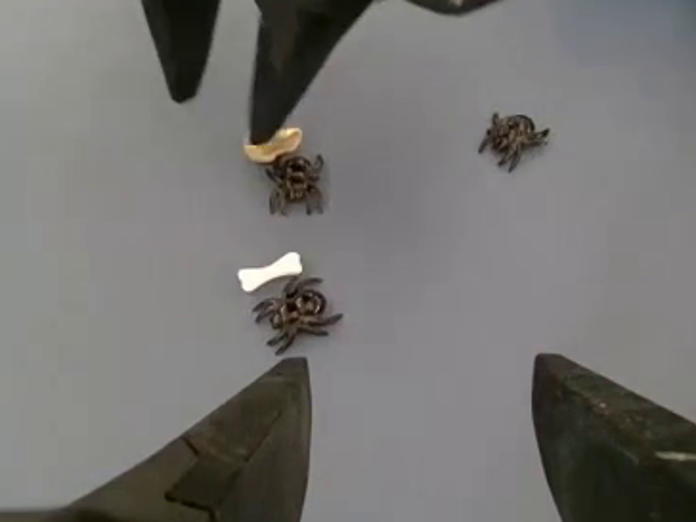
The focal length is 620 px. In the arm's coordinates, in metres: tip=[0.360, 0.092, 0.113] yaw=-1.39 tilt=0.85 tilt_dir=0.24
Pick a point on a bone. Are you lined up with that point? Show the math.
Bone: pixel (255, 278)
Going straight down, the gripper lands at: (414, 502)
Error right in the image ≈ -0.060 m
Error up in the image ≈ 0.083 m
Image right, in the arm's axes = (cos(yaw), sin(yaw)) = (cos(-1.39), sin(-1.39)) = (0.180, -0.984)
Image up, in the arm's axes = (-sin(yaw), cos(yaw)) = (0.984, 0.180)
Move = error right * image right + error up * image up = -0.060 * (0.180, -0.984) + 0.083 * (0.984, 0.180) = (0.071, 0.074) m
New position = tip + move = (0.360, 0.092) + (0.071, 0.074) = (0.431, 0.166) m
Length of the move = sqrt(0.071^2 + 0.074^2) = 0.103 m
Lined up (within 0.02 m)? 0.103 >= 0.02, so no
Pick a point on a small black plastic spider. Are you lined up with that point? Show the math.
Small black plastic spider: pixel (513, 134)
Going straight down, the gripper lands at: (414, 502)
Error right in the image ≈ 0.048 m
Error up in the image ≈ 0.151 m
Image right, in the arm's axes = (cos(yaw), sin(yaw)) = (cos(-1.39), sin(-1.39)) = (0.180, -0.984)
Image up, in the arm's axes = (-sin(yaw), cos(yaw)) = (0.984, 0.180)
Move = error right * image right + error up * image up = 0.048 * (0.180, -0.984) + 0.151 * (0.984, 0.180) = (0.157, -0.020) m
New position = tip + move = (0.360, 0.092) + (0.157, -0.020) = (0.517, 0.072) m
Length of the move = sqrt(0.157^2 + (-0.020)^2) = 0.158 m
Lined up (within 0.02 m)? 0.158 >= 0.02, so no
